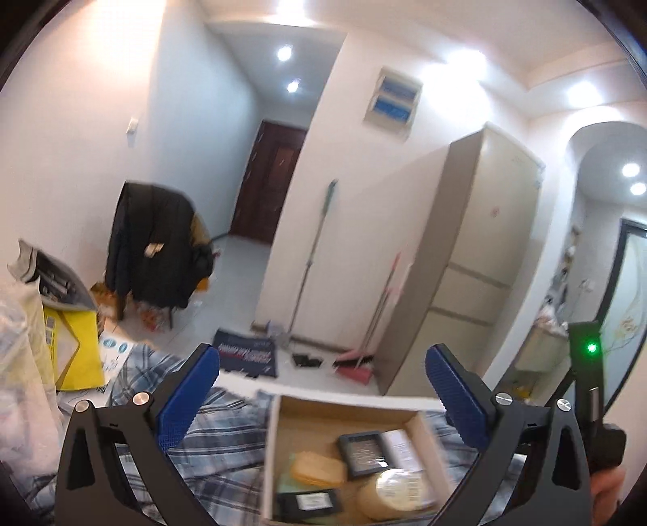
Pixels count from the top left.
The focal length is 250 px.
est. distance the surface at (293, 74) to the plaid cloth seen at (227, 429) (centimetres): 324.0
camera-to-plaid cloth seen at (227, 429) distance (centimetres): 24.8
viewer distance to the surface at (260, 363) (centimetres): 144.3
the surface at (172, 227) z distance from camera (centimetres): 109.9
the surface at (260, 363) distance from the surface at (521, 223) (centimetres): 177.7
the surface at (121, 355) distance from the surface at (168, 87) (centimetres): 209.9
